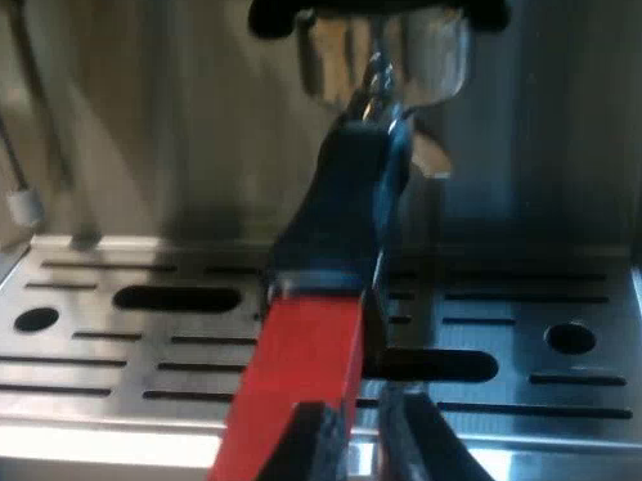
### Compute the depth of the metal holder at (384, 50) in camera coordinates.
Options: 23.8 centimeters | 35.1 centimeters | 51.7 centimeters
23.8 centimeters

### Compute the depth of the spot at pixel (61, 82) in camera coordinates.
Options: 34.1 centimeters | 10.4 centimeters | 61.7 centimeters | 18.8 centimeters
34.1 centimeters

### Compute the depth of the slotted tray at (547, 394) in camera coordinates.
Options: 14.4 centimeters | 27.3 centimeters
27.3 centimeters

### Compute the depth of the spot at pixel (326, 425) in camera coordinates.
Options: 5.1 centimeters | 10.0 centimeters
10.0 centimeters

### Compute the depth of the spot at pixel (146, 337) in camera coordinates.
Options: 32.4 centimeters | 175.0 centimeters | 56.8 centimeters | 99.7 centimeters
32.4 centimeters

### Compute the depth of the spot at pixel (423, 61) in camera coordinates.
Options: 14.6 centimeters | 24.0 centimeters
24.0 centimeters

